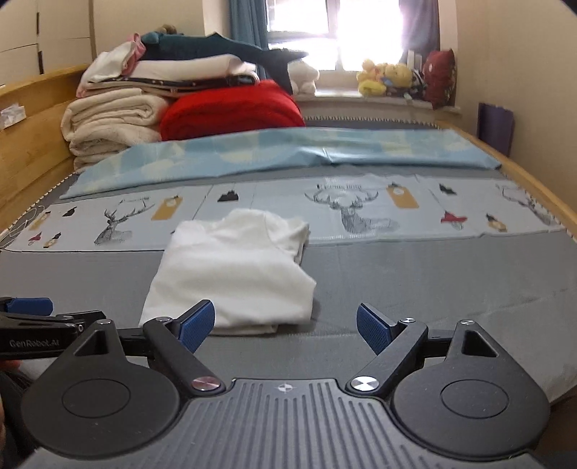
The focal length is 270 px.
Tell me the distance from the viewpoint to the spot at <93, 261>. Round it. About 51 cm.
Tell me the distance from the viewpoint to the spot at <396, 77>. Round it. About 128 cm.
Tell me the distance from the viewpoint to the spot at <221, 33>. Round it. About 139 cm.
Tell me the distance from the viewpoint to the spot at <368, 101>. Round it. About 133 cm.
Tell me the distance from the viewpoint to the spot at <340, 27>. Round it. About 171 cm.
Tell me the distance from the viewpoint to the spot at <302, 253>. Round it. About 49 cm.
